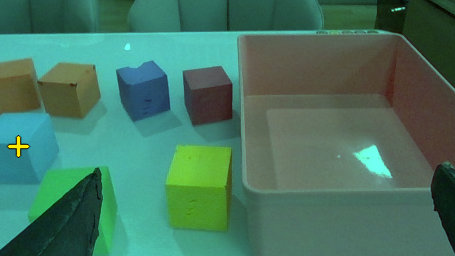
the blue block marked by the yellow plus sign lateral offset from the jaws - 0.232 m to the left.
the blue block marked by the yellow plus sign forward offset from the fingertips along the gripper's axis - 0.274 m.
